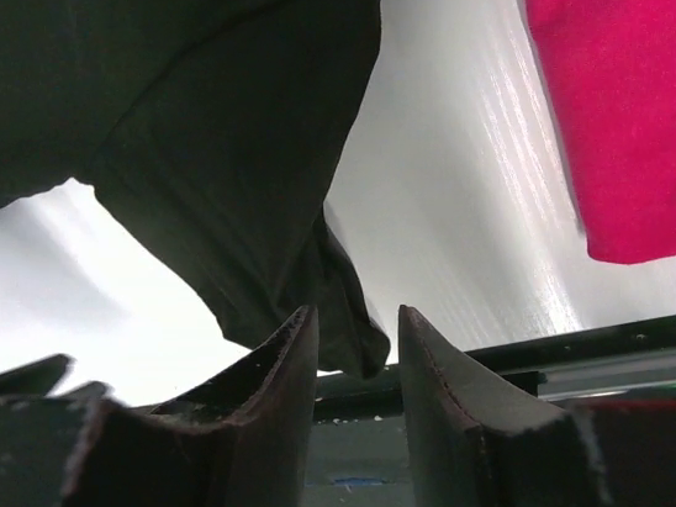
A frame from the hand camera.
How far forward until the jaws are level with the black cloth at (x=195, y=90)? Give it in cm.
10.1

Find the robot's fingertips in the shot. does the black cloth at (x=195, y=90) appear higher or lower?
higher

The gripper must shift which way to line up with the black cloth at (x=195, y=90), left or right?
left

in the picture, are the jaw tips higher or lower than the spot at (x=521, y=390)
higher

